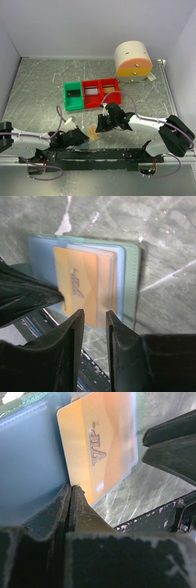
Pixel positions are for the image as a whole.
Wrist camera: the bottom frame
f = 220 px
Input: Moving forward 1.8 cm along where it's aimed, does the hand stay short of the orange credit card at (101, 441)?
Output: yes
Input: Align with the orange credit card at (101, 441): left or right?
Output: right
